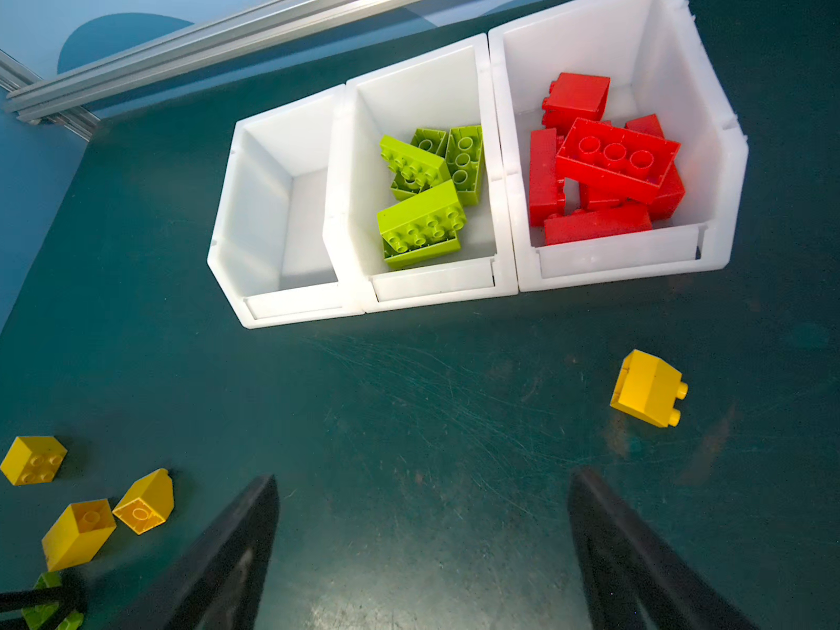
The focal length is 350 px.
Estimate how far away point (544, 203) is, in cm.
25.7
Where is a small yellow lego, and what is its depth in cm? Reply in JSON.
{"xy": [34, 458], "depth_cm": 36.2}
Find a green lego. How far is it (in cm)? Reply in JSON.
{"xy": [465, 151], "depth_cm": 30.7}
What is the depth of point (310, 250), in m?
0.359
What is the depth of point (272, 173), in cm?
36.7
